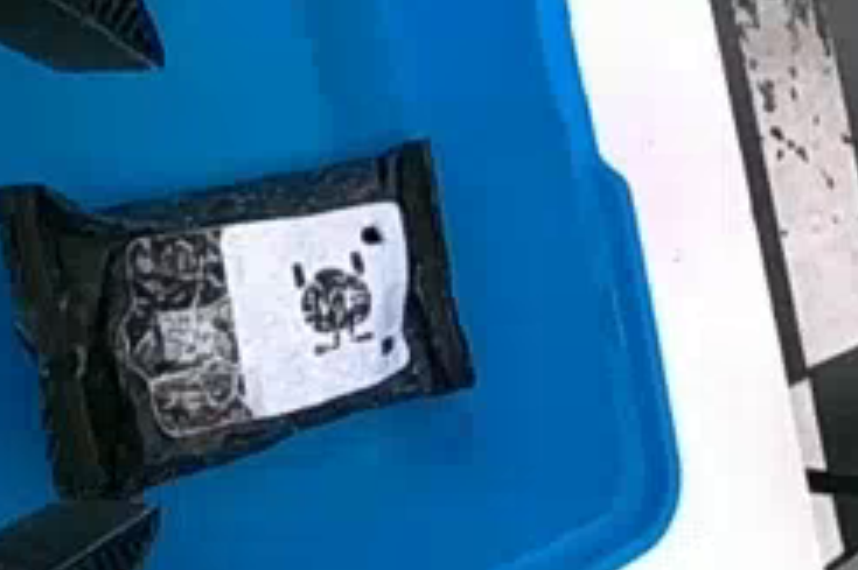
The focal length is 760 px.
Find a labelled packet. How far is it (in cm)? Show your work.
Position in the image: (232, 312)
Edge pixels: (30, 348), (445, 265)
Size in pixels = sqrt((445 - 30)^2 + (348 - 265)^2) = 423 px
Real size: about 12.9 cm
Depth = focal length * real size / size in pixels = 760 * 12.9 / 423 = 23.2 cm
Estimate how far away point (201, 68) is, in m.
0.250
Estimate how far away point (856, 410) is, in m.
1.804
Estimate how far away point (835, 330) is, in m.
1.787
